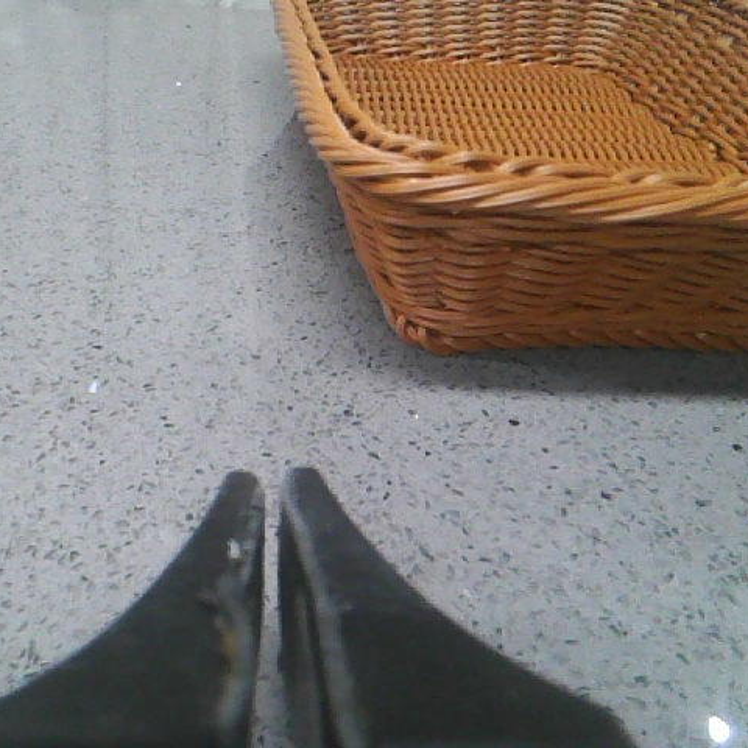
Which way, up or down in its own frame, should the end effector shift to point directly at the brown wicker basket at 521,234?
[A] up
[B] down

A

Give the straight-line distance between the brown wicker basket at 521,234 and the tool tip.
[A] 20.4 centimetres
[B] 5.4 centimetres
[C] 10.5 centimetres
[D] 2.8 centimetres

C

